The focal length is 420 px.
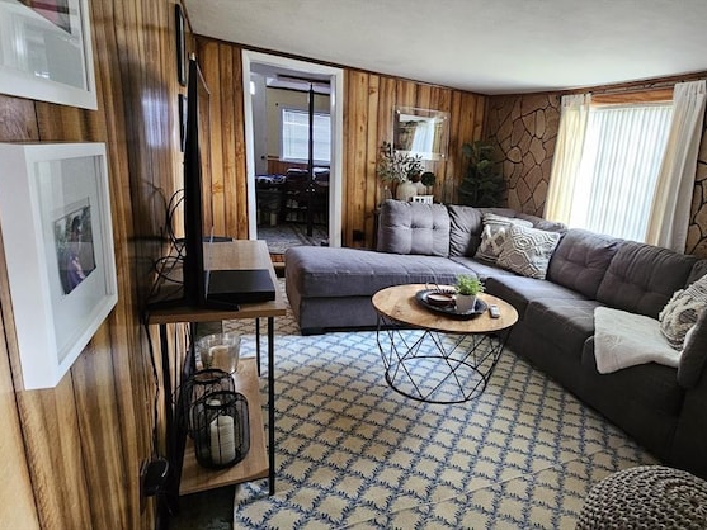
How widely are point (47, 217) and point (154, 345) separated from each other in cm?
112

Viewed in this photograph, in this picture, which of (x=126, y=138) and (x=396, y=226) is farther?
(x=396, y=226)

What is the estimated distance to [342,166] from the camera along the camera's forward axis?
4468 millimetres

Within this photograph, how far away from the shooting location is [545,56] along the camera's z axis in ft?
9.67

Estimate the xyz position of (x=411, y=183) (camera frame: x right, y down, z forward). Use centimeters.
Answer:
(66, -92, 471)

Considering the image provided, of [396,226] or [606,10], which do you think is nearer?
[606,10]

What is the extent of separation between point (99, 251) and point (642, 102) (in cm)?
407

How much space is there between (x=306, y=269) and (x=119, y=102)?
205 centimetres

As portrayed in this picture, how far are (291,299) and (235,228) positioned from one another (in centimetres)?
111

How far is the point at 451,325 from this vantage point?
7.19 ft

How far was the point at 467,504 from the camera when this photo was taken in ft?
5.64

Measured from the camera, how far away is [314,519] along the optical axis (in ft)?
5.25

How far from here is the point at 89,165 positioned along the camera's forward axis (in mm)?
797

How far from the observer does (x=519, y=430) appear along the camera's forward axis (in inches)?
87.1

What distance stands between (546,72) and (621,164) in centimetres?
104

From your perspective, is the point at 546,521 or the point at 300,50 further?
the point at 300,50

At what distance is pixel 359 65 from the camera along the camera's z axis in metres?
4.05

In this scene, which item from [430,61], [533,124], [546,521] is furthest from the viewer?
[533,124]

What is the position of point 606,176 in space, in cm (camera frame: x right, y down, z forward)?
(229, -80, 375)

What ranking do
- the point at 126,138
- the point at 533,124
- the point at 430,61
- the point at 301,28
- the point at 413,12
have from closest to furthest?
the point at 126,138, the point at 413,12, the point at 301,28, the point at 430,61, the point at 533,124

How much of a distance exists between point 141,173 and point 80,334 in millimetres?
797

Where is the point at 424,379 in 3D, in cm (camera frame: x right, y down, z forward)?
(46, 74, 267)

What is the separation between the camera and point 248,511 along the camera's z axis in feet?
5.33
